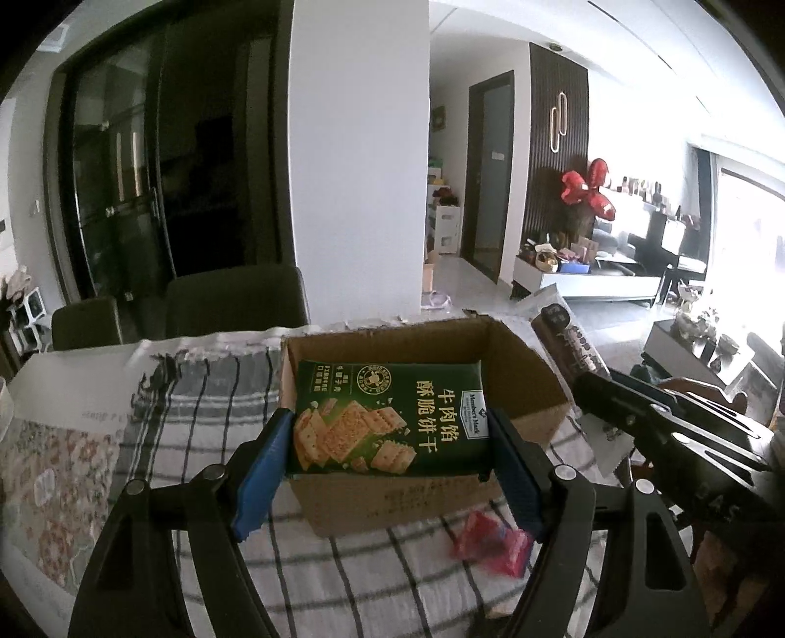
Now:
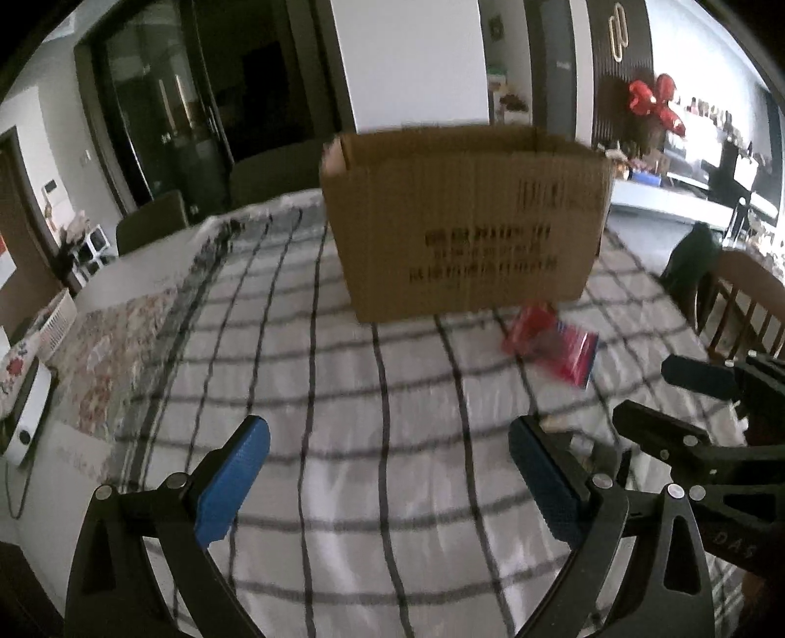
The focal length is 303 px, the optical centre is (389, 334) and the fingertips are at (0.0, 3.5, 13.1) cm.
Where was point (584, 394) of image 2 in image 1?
[522, 581]
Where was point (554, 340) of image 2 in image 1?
[496, 544]
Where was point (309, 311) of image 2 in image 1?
[265, 516]
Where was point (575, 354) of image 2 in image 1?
[515, 554]
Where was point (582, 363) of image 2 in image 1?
[520, 558]
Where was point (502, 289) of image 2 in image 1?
[450, 504]
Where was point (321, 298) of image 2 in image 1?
[274, 504]
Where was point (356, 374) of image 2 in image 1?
[323, 586]
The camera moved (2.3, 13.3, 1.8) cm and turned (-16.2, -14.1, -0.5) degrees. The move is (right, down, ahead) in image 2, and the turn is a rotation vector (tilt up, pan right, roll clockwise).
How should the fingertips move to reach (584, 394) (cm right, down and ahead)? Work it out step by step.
In image 1: (522, 581)
Lens distortion: too large to triangulate
Estimated depth ≈ 20.1 cm
Right of the camera ≈ 15.6 cm
Down from the camera ≈ 4.8 cm
Offset = (right, down, depth) - fingertips = (15.6, 4.8, 20.1) - (0.0, 3.5, 13.1) = (15.6, 1.3, 7.0) cm
Would closing now pinch that exact spot? no
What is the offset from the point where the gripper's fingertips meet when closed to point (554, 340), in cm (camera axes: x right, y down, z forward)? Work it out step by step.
In image 1: (496, 544)
Lens distortion: too large to triangulate
Estimated depth ≈ 22.1 cm
Right of the camera ≈ 13.5 cm
Down from the camera ≈ 0.5 cm
Offset = (right, down, depth) - fingertips = (13.5, 0.5, 22.1) - (0.0, 3.5, 13.1) = (13.5, -3.0, 9.0) cm
Would closing now pinch that exact spot? no
